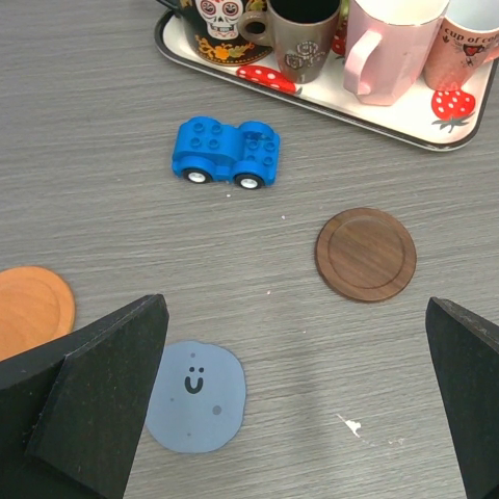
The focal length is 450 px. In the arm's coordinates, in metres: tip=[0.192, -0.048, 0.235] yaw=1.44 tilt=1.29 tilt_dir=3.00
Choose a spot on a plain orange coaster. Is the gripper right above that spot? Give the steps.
Plain orange coaster: at (17, 314)
Spot straight below the gripper: (286, 388)
Offset right in the picture ≈ -0.221 m
Offset up in the picture ≈ 0.056 m
Picture right, in the arm's axes = (cos(yaw), sin(yaw)) = (cos(1.44), sin(1.44)) = (0.130, 0.991)
Picture up, in the arm's axes = (-sin(yaw), cos(yaw)) = (-0.991, 0.130)
Move = offset right × picture right + offset up × picture up = -0.221 × (0.130, 0.991) + 0.056 × (-0.991, 0.130) = (-0.084, -0.212) m
Goal = tip + move = (0.192, -0.048) + (-0.084, -0.212) = (0.108, -0.260) m
Distance to move = √((-0.084)² + (-0.212)²) = 0.228 m
Lined up (within 0.02 m)? 0.228 ≥ 0.02, so no
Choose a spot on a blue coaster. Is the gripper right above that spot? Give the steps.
Blue coaster: at (198, 395)
Spot straight below the gripper: (286, 388)
Offset right in the picture ≈ -0.069 m
Offset up in the picture ≈ -0.006 m
Picture right, in the arm's axes = (cos(yaw), sin(yaw)) = (cos(1.44), sin(1.44)) = (0.130, 0.991)
Picture up, in the arm's axes = (-sin(yaw), cos(yaw)) = (-0.991, 0.130)
Move = offset right × picture right + offset up × picture up = -0.069 × (0.130, 0.991) + (-0.006) × (-0.991, 0.130) = (-0.003, -0.069) m
Goal = tip + move = (0.192, -0.048) + (-0.003, -0.069) = (0.189, -0.117) m
Distance to move = √((-0.003)² + (-0.069)²) = 0.069 m
Lined up (within 0.02 m)? 0.069 ≥ 0.02, so no
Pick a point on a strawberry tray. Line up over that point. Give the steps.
Strawberry tray: at (418, 122)
Spot straight below the gripper: (286, 388)
Offset right in the picture ≈ 0.131 m
Offset up in the picture ≈ 0.261 m
Picture right, in the arm's axes = (cos(yaw), sin(yaw)) = (cos(1.44), sin(1.44)) = (0.130, 0.991)
Picture up, in the arm's axes = (-sin(yaw), cos(yaw)) = (-0.991, 0.130)
Move = offset right × picture right + offset up × picture up = 0.131 × (0.130, 0.991) + 0.261 × (-0.991, 0.130) = (-0.242, 0.164) m
Goal = tip + move = (0.192, -0.048) + (-0.242, 0.164) = (-0.050, 0.116) m
Distance to move = √((-0.242)² + 0.164²) = 0.292 m
Lined up before the move (within 0.02 m)? 0.292 ≥ 0.02, so no
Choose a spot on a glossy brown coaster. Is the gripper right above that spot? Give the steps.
Glossy brown coaster: at (366, 252)
Spot straight below the gripper: (286, 388)
Offset right in the picture ≈ 0.069 m
Offset up in the picture ≈ 0.116 m
Picture right, in the arm's axes = (cos(yaw), sin(yaw)) = (cos(1.44), sin(1.44)) = (0.130, 0.991)
Picture up, in the arm's axes = (-sin(yaw), cos(yaw)) = (-0.991, 0.130)
Move = offset right × picture right + offset up × picture up = 0.069 × (0.130, 0.991) + 0.116 × (-0.991, 0.130) = (-0.106, 0.083) m
Goal = tip + move = (0.192, -0.048) + (-0.106, 0.083) = (0.086, 0.035) m
Distance to move = √((-0.106)² + 0.083²) = 0.135 m
Lined up (within 0.02 m)? 0.135 ≥ 0.02, so no
